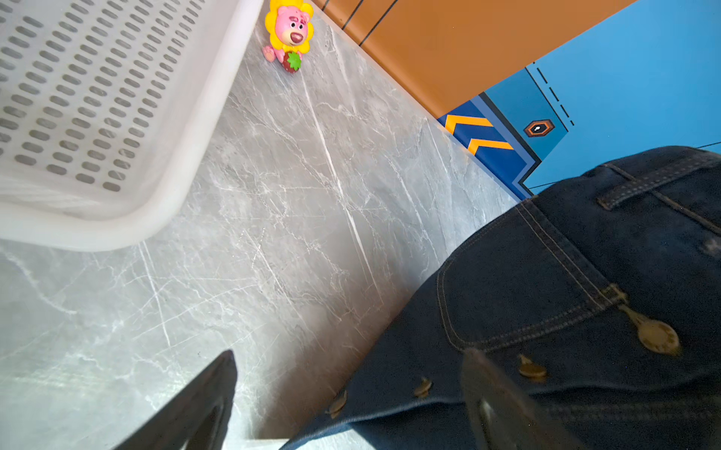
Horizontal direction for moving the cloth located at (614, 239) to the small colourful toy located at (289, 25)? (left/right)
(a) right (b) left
(b)
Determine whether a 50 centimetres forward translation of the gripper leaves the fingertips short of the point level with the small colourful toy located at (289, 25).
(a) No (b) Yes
(a)
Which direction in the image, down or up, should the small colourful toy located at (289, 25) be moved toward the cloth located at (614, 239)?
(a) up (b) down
(b)
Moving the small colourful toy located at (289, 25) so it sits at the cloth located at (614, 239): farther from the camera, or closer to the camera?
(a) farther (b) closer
(b)
